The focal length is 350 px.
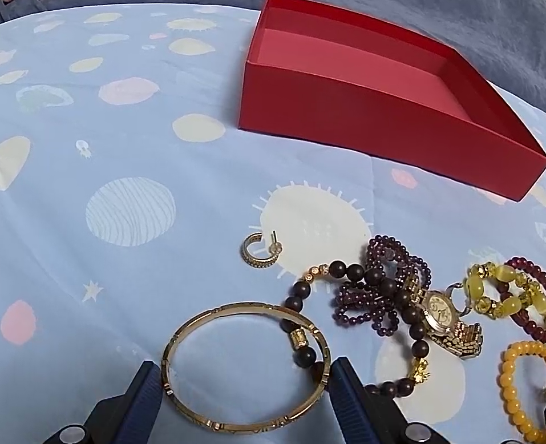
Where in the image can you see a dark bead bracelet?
(302,297)

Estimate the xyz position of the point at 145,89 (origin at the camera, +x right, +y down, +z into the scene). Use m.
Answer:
(-0.095, -0.105, 0.245)

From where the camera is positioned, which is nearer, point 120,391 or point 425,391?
point 120,391

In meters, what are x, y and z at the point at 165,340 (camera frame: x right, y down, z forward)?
(-0.041, 0.045, 0.125)

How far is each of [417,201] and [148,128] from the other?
177 mm

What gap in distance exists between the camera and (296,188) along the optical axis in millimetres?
195

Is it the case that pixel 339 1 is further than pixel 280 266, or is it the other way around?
pixel 339 1

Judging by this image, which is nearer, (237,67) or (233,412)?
(233,412)

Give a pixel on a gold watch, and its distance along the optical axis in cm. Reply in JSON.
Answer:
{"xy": [442, 314], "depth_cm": 14.6}

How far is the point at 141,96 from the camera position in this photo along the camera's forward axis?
0.24 metres

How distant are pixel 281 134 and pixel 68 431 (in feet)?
0.66

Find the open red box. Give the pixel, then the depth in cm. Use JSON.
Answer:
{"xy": [368, 114], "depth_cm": 20.8}

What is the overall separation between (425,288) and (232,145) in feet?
0.45

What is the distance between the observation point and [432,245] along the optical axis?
18.7 cm

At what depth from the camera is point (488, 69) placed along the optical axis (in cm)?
84.1

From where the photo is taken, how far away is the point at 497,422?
4.82 inches

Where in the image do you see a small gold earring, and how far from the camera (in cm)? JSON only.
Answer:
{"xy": [259, 251], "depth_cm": 16.2}

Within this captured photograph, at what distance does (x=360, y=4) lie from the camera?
2.681 feet

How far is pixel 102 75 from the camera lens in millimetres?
259

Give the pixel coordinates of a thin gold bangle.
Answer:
[242, 420]

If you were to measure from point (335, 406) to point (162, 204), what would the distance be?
0.406 feet

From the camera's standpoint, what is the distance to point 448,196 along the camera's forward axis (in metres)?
0.22
